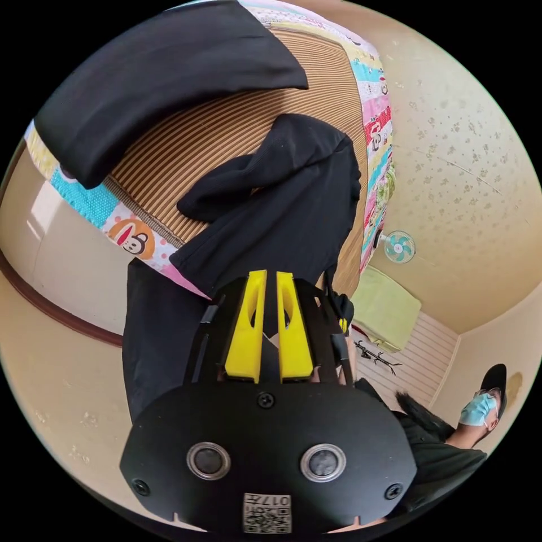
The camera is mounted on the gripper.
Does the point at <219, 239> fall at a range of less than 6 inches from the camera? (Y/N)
N.
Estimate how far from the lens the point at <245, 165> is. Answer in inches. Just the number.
8.9
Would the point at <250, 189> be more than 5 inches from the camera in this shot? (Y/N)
Y.
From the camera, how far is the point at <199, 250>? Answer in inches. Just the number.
9.8
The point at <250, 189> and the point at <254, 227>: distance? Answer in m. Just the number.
0.070
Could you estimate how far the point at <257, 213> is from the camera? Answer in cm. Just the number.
29.1
